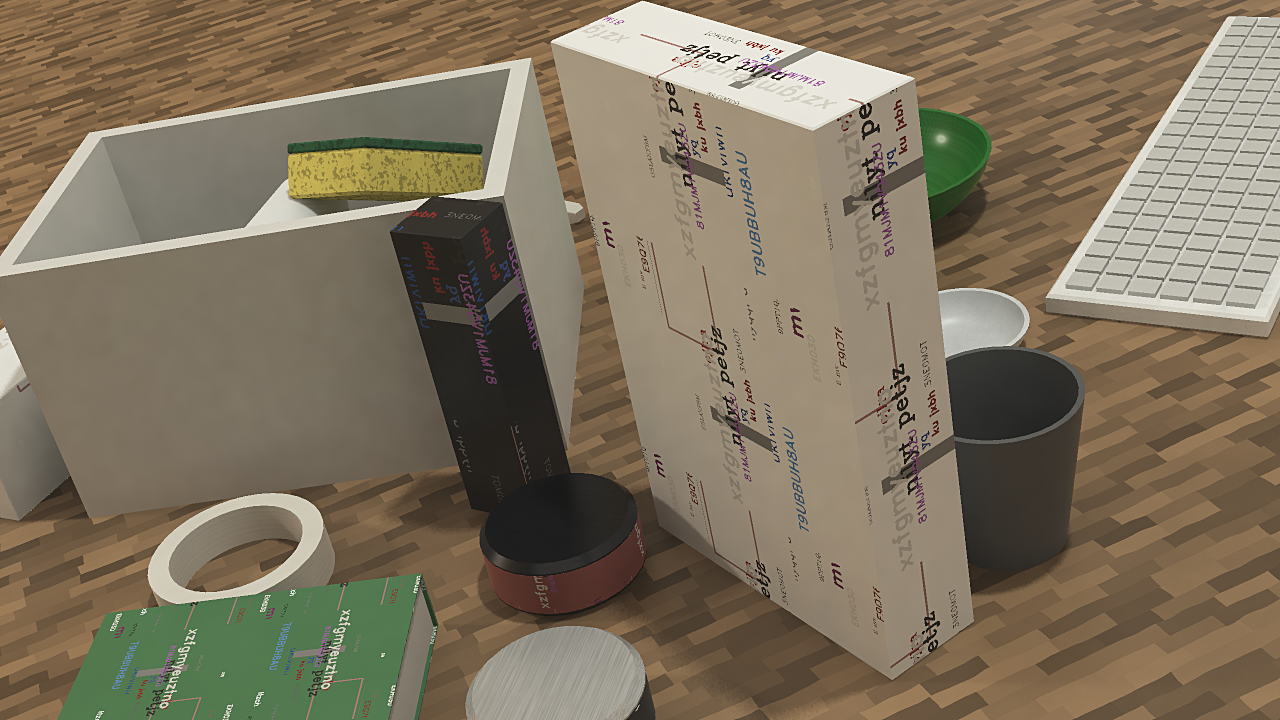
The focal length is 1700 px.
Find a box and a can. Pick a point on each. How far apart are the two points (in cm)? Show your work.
Box: pixel (778, 317), depth: about 72.8 cm
Can: pixel (563, 544), depth: about 87.1 cm
Difference in the image plane: about 15.0 cm
Depth difference = 87.1 - 72.8 = 14.3 cm
Straight-line distance = sqrt(difference in the image plane^2 + depth difference^2) = sqrt(15.0^2 + 14.3^2) = 20.7 cm
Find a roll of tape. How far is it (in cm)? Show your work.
Location: (239, 530)
Edge pixels: (152, 557), (327, 535)
Span in pixels = sqrt((327 - 152)^2 + (557 - 535)^2) = 176 px
True span: about 10.1 cm
Depth = focal length * true span / span in pixels = 1700 * 10.1 / 176 = 97.6 cm
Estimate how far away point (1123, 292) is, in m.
1.013
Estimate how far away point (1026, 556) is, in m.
0.836
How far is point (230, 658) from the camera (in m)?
0.841
